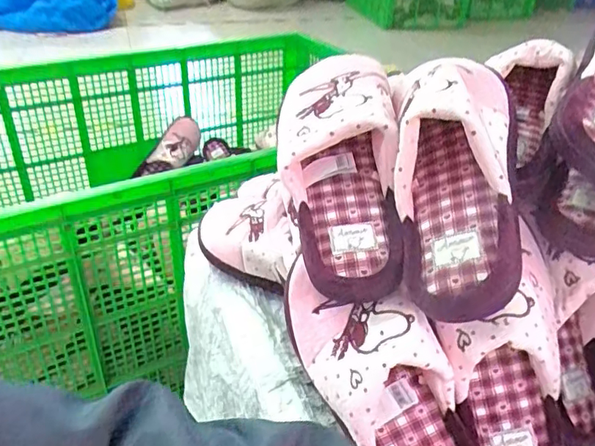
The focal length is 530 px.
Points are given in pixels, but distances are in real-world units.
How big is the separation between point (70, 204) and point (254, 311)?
33.5 cm

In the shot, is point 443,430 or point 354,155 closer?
point 443,430

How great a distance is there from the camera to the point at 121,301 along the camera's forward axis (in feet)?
2.81

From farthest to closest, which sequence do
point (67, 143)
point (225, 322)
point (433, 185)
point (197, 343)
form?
point (67, 143)
point (197, 343)
point (225, 322)
point (433, 185)

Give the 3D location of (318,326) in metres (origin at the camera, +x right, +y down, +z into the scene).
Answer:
(0.016, 0.078, 0.398)

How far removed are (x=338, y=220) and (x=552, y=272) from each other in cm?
18.5

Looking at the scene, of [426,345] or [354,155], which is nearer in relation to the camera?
[426,345]

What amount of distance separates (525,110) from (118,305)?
0.66 metres

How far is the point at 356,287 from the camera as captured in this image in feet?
1.24

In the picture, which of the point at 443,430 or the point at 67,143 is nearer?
the point at 443,430

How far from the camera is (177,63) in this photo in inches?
52.35

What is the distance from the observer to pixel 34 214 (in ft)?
2.29

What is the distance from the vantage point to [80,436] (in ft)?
0.76

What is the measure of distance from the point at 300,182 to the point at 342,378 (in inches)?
5.98

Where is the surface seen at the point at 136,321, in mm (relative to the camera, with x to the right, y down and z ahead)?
(-270, 165, 888)

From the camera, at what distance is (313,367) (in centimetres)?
39.1

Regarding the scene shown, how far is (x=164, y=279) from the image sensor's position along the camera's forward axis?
2.929 feet

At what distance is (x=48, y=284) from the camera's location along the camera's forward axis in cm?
76.5

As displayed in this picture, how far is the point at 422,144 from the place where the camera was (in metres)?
0.43

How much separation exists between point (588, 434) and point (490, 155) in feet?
0.83

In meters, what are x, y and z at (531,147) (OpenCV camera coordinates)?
(0.201, -0.065, 0.456)

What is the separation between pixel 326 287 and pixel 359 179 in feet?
0.33

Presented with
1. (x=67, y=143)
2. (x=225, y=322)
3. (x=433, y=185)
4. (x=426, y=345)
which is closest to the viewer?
(x=426, y=345)
